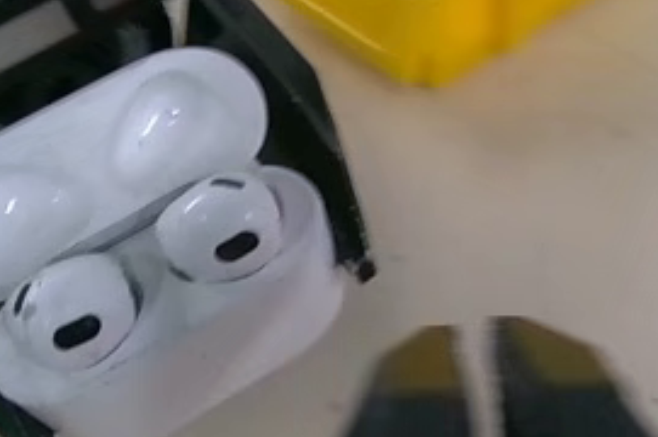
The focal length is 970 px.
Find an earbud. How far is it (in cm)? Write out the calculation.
Position in the image: (222, 231)
Endpoints: (162, 243), (279, 214)
Size in pixels = sqrt((279 - 162)^2 + (243 - 214)^2) = 121 px
Physical size: about 1.8 cm
Distance from the camera = focal length * physical size / size in pixels = 970 * 1.8 / 121 = 14.4 cm
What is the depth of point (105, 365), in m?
0.148
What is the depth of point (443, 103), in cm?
36.9
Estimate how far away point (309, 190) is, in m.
0.157
